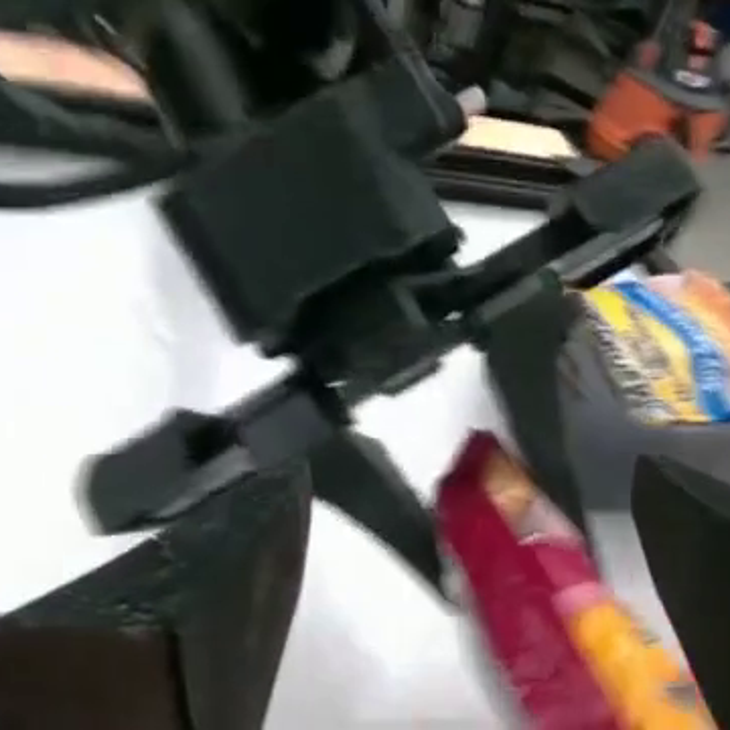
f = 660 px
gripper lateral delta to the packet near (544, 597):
2 centimeters to the right
